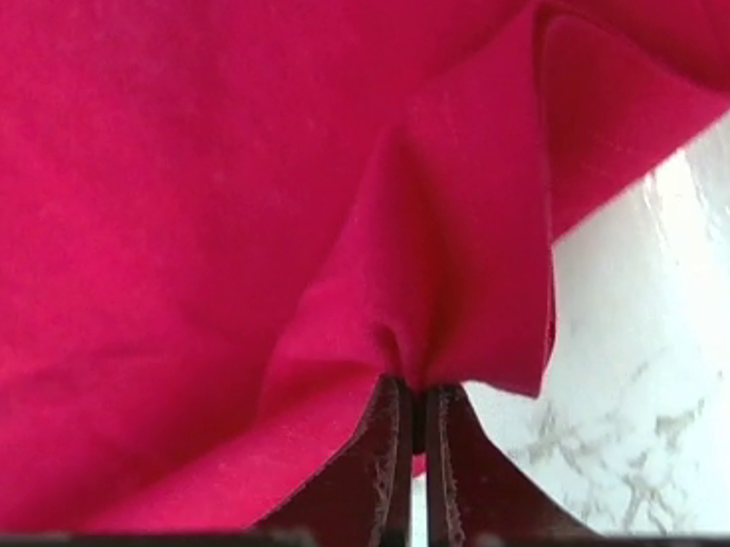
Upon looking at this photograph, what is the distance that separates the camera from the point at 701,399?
0.587 feet

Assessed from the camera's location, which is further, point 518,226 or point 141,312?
point 141,312

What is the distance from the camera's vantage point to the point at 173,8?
17.0 centimetres

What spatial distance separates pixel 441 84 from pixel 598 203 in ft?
0.139

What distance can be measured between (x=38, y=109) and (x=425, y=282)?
0.341 ft

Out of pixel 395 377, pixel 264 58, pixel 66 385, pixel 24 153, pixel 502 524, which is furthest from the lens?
pixel 66 385

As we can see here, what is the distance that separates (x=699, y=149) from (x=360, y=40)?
7.5cm

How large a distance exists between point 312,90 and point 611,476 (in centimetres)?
12.0

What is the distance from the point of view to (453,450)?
4.02 inches

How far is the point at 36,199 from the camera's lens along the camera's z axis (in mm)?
197

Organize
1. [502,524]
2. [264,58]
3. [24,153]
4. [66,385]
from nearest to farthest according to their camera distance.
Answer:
[502,524] < [264,58] < [24,153] < [66,385]

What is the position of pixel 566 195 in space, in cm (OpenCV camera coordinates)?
(4.3, -1.7, 16.2)

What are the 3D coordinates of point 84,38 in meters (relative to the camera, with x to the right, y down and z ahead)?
(-0.062, -0.052, 0.177)

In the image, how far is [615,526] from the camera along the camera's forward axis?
197 mm

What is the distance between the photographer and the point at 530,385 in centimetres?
14.7

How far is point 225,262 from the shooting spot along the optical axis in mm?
192

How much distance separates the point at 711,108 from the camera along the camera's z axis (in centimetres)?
15.1

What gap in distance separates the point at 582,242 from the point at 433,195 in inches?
1.55

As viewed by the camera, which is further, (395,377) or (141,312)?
(141,312)

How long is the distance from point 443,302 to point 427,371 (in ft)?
0.046

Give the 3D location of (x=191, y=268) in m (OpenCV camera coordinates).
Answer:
(-0.042, -0.001, 0.194)

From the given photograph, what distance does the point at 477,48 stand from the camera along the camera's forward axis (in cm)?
16.0
